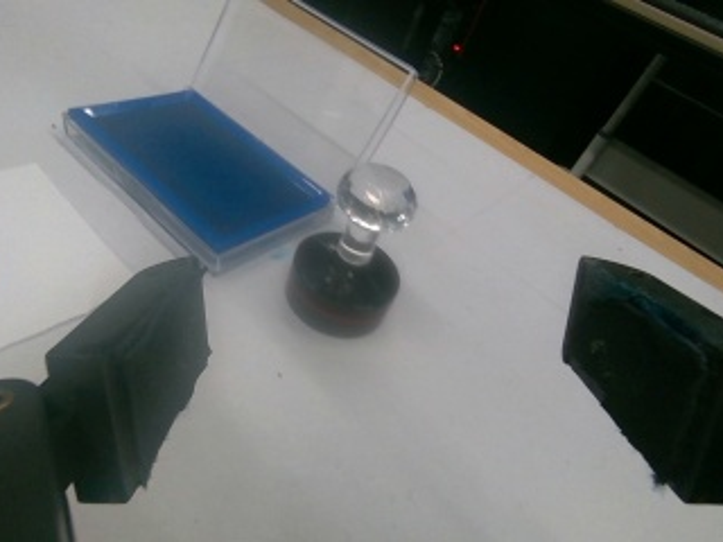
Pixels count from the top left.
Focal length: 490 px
Which has the larger distance to the camera, the round black stamp seen at (x=344, y=278) or the surface at (x=213, y=448)?
=> The round black stamp seen at (x=344, y=278).
Which has the larger distance to the camera, the surface at (x=96, y=114) or the surface at (x=387, y=226)?
=> The surface at (x=96, y=114).
Which has the larger distance to the camera, the surface at (x=636, y=35) or the surface at (x=321, y=321)?
=> The surface at (x=636, y=35).
Which has the larger distance to the camera, the surface at (x=324, y=48) or the surface at (x=105, y=68)?
=> The surface at (x=105, y=68).
I want to know how far the round black stamp seen at (x=344, y=278) is from the surface at (x=213, y=448).
=> Approx. 0.090m.
Work out how far the surface at (x=321, y=321) is from the surface at (x=324, y=48).
=> Approx. 0.163m.
